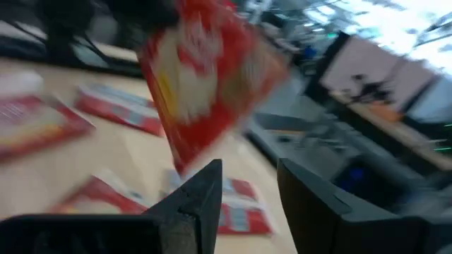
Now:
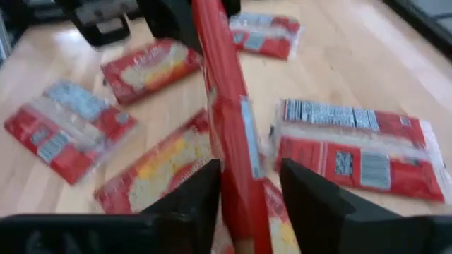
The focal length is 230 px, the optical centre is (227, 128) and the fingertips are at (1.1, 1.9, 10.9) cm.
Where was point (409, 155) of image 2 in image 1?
[253, 206]
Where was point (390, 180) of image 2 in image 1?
[249, 223]
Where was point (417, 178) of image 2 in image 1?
[260, 220]
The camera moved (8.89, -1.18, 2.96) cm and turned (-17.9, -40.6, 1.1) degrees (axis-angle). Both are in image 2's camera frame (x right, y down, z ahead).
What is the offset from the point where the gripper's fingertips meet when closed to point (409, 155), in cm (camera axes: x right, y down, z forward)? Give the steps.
Match in image 1: (253, 206)
Lens distortion: small
Without the rotation = (253, 206) rotated by (17.9, 40.6, -1.1) degrees = (466, 142)
Parallax in x = 466 - 409 = 57 px
Pixels from centre = 466 - 227 = 239 px
Depth = (focal length × move right - pixels from centre × move ahead) / parallax = (230 × 8.89 - 239 × 2.96) / 57 = (2044.7 - 707.44) / 57 = 1337.26 / 57 = 23.5 cm
Right of the camera ≈ 19.0 cm
Down from the camera ≈ 2.8 cm
From the fingertips = (right, down, depth) - fingertips = (19.0, 2.8, 23.5) - (1.1, 1.9, 10.9) = (17.9, 0.9, 12.6) cm
Would the fingertips close on that exact spot? no
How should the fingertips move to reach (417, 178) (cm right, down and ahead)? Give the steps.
Match in image 1: (260, 220)
Lens distortion: small
Without the rotation = (260, 220) rotated by (17.9, 40.6, -1.1) degrees = (477, 161)
Parallax in x = 477 - 417 = 60 px
Pixels from centre = 477 - 227 = 250 px
Depth = (focal length × move right - pixels from centre × move ahead) / parallax = (230 × 8.89 - 250 × 2.96) / 60 = (2044.7 - 740) / 60 = 1304.7 / 60 = 21.7 cm
Right of the camera ≈ 18.2 cm
Down from the camera ≈ 4.7 cm
From the fingertips = (right, down, depth) - fingertips = (18.2, 4.7, 21.7) - (1.1, 1.9, 10.9) = (17.1, 2.8, 10.8) cm
Would the fingertips close on that exact spot? no
